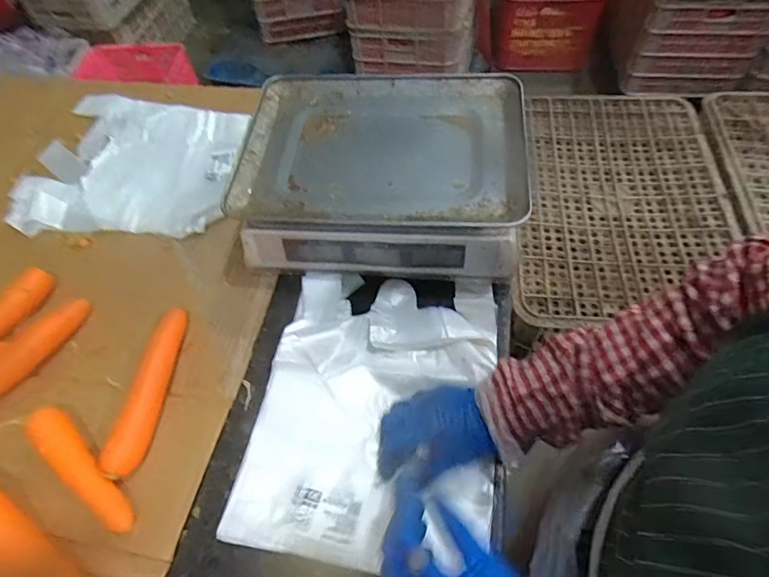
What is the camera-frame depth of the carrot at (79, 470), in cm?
43.4
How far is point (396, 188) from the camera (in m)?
0.505
